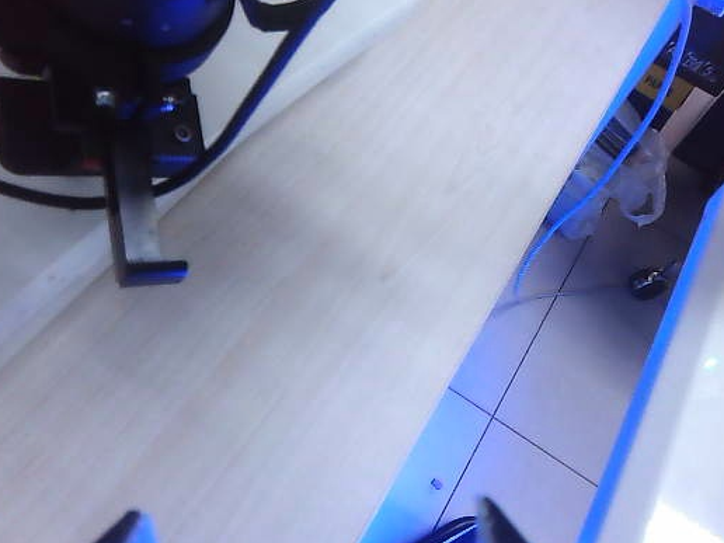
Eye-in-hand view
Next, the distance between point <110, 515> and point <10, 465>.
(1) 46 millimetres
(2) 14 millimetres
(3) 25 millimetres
1
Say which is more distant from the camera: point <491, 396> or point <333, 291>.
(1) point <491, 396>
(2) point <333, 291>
1
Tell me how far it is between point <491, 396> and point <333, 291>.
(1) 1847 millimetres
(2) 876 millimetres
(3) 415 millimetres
2
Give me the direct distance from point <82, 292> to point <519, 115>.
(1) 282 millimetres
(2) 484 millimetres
1
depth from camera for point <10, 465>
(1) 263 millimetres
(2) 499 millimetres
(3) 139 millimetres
1
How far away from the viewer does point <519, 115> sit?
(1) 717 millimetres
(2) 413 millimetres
2
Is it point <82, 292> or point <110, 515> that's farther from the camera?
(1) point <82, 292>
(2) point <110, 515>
1
